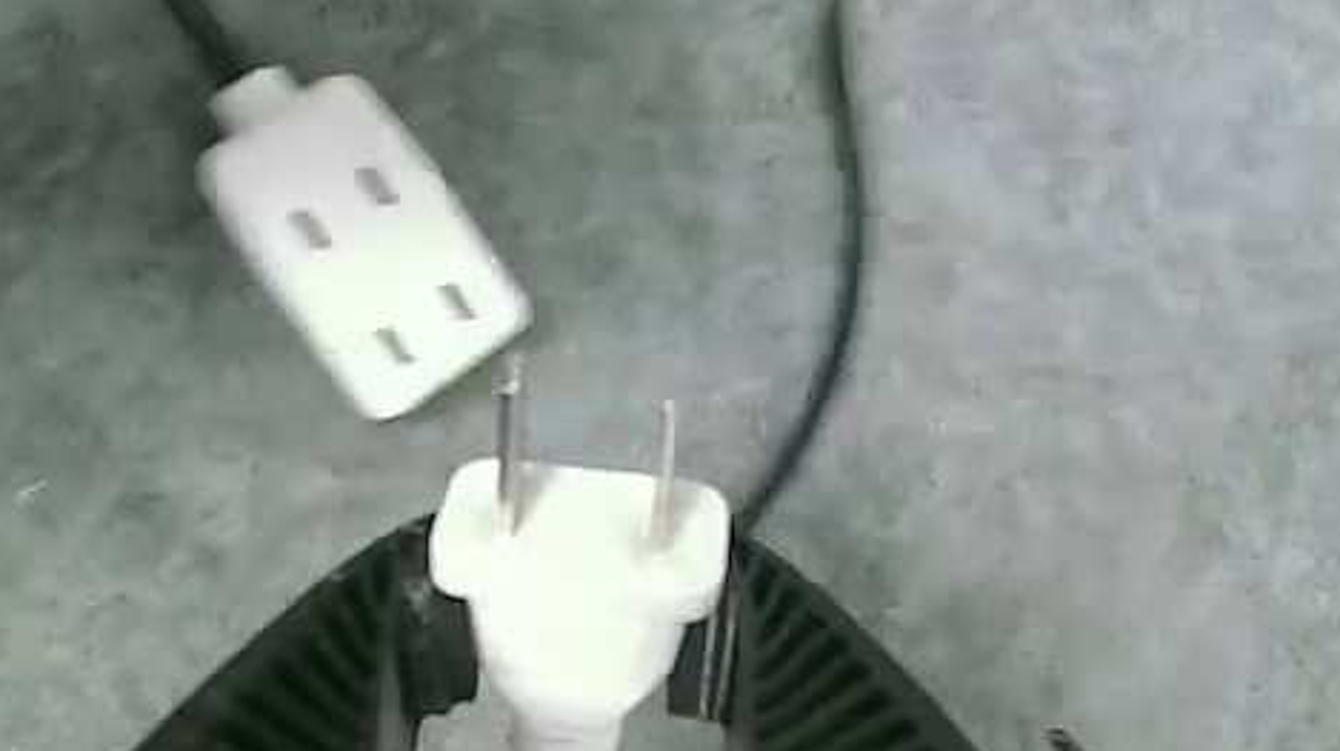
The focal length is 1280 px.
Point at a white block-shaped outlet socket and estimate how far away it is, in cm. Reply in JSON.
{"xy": [358, 238], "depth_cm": 19.9}
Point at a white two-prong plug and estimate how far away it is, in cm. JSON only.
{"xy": [575, 561], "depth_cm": 12.3}
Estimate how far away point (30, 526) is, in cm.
20.1
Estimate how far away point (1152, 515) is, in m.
0.266
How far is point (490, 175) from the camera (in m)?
0.224
